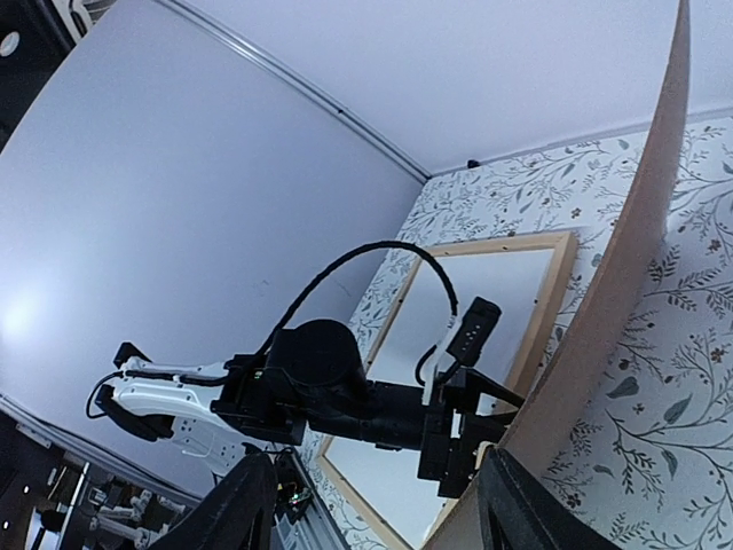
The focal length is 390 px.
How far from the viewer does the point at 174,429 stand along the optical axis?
0.49 metres

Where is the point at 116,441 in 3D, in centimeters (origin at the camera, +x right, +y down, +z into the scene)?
(-60.1, 39.9, 73.5)

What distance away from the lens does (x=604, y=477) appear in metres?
0.27

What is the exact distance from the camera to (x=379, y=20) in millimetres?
557

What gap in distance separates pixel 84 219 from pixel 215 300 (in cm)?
35.7

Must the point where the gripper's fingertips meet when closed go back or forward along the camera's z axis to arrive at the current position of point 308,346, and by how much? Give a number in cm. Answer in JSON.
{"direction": "forward", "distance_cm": 18.6}

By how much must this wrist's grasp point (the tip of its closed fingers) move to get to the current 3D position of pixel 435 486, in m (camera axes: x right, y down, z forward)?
(0.077, 0.198, 0.315)

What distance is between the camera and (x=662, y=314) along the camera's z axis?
30.2 cm

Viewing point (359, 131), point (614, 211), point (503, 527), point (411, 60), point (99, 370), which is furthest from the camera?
point (359, 131)

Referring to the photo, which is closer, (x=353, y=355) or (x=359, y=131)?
(x=353, y=355)

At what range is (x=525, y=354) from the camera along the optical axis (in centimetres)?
41.5

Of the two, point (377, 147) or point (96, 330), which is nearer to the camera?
point (96, 330)

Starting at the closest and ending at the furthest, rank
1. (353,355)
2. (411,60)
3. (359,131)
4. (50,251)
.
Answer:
(353,355)
(411,60)
(50,251)
(359,131)

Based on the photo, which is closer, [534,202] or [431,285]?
[534,202]

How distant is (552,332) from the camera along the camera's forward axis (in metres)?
0.41

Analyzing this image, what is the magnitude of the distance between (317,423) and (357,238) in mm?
663

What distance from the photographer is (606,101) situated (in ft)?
1.48

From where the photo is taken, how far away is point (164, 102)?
0.74m

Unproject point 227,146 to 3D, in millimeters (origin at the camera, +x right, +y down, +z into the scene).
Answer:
(-320, -287, 812)

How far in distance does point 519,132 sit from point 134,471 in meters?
1.12

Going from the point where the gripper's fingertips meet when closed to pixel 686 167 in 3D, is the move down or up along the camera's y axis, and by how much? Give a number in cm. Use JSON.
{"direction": "up", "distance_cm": 17.6}

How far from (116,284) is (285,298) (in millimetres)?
392

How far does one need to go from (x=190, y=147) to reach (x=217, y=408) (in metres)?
0.66

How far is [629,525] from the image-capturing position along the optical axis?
0.22m

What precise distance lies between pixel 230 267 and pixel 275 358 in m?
0.61

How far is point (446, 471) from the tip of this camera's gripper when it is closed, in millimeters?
194

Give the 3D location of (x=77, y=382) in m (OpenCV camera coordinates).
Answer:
(-0.664, 0.247, 0.693)
